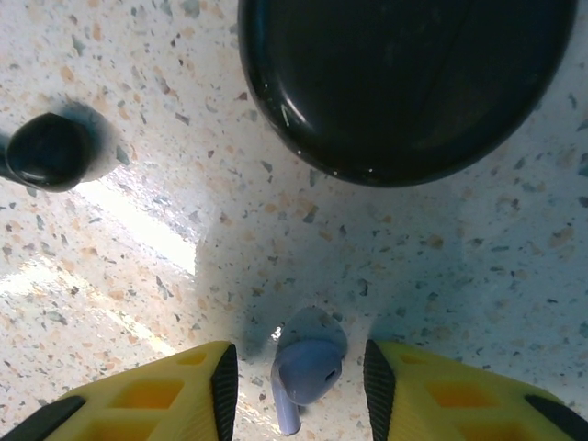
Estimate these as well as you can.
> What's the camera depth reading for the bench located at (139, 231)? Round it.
roughly 0.09 m
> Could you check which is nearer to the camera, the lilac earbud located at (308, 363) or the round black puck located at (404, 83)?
the round black puck
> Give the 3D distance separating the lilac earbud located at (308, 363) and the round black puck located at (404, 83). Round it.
roughly 0.07 m
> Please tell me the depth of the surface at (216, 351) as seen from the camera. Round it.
roughly 0.08 m
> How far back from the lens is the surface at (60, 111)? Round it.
roughly 0.08 m
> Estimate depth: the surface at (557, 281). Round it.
roughly 0.08 m
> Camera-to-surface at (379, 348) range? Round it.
roughly 0.08 m
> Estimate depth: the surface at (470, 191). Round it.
roughly 0.08 m
